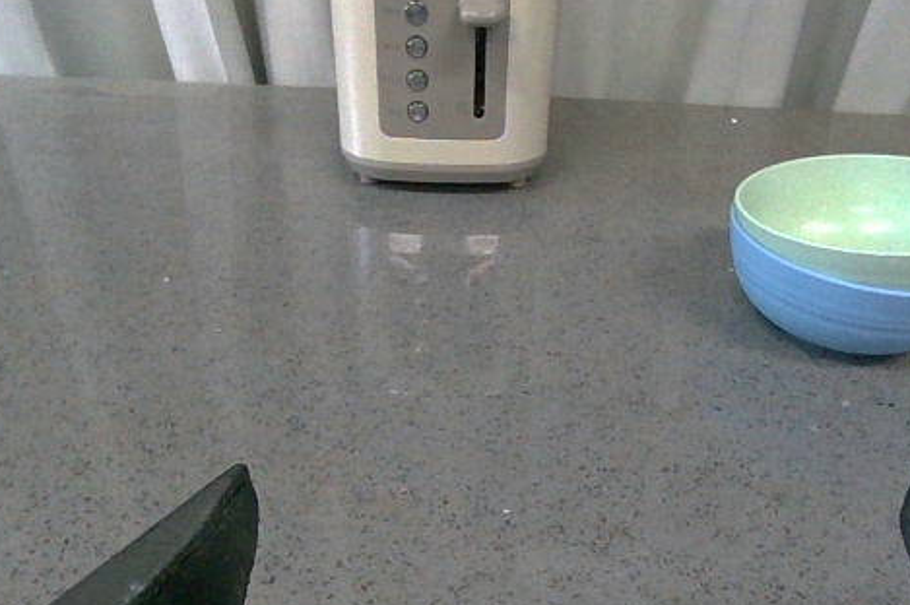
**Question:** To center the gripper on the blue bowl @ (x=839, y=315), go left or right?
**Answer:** right

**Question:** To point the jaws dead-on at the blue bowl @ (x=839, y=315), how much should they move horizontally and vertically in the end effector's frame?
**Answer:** 6.2 inches to the right and 4.4 inches down

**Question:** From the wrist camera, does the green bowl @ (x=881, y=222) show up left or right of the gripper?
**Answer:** right

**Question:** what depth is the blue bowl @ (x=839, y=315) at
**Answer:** ~14.8 inches

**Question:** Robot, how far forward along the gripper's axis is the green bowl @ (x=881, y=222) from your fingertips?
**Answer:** ~13.8 inches

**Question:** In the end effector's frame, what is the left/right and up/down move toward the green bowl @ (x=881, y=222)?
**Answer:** 8.6 inches to the right and 4.1 inches down

